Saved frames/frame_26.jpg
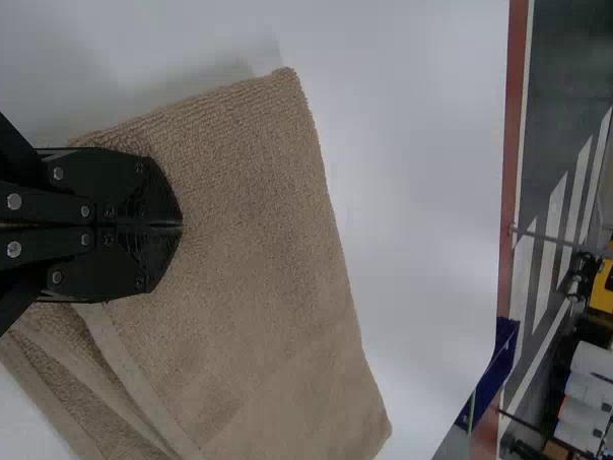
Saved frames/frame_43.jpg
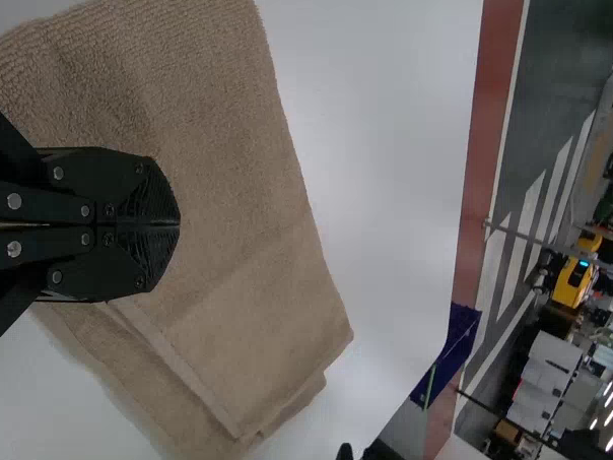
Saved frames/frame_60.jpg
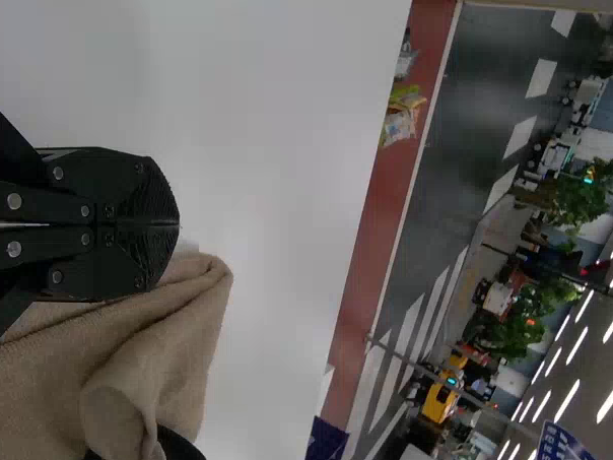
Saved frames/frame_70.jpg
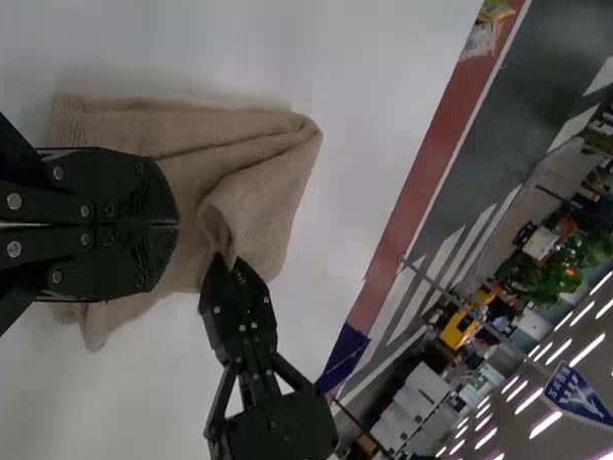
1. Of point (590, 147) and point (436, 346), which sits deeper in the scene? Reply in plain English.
Seen from the camera, of point (590, 147) and point (436, 346) the further one is point (436, 346).
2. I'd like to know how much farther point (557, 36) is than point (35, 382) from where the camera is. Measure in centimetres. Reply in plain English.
Seen from the camera, point (557, 36) lies further off than point (35, 382) by about 287.0 centimetres.
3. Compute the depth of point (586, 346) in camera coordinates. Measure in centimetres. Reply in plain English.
The depth of point (586, 346) is 808.7 centimetres.
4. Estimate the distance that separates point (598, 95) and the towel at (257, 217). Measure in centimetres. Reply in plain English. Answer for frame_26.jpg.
A straight line from point (598, 95) to the towel at (257, 217) would be 563.5 centimetres long.
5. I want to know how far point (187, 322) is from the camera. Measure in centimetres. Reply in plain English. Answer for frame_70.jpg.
Point (187, 322) has a depth from the camera of 45.8 centimetres.
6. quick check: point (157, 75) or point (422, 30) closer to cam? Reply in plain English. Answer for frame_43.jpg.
Of point (422, 30) and point (157, 75), the one nearer the lens is point (157, 75).
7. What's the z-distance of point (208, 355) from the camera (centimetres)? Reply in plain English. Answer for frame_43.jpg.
The camera's distance to point (208, 355) comes out to 31.3 centimetres.
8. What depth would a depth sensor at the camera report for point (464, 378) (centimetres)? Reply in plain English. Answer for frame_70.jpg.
The distance from the camera to point (464, 378) is 933.8 centimetres.
